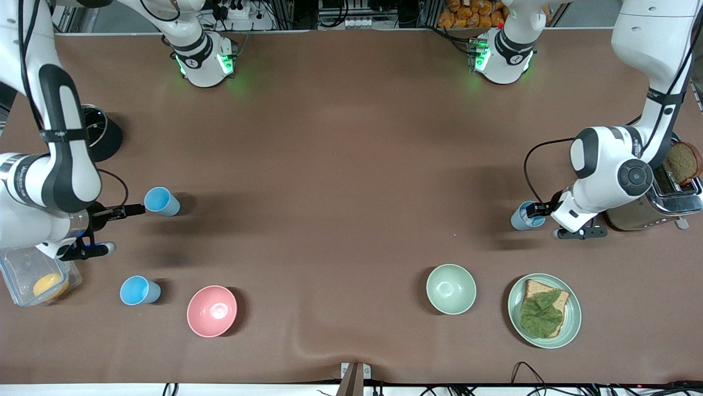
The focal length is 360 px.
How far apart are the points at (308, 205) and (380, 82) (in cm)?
50.2
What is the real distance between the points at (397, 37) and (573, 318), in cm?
106.2
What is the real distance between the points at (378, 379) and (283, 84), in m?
0.983
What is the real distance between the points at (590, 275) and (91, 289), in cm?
142.9
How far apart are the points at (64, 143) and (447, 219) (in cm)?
92.6
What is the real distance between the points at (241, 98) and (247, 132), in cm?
14.3
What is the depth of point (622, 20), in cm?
64.3
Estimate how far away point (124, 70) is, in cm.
131.1
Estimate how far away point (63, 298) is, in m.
1.031
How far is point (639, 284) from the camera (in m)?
1.017
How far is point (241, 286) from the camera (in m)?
1.043
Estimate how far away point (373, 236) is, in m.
1.080
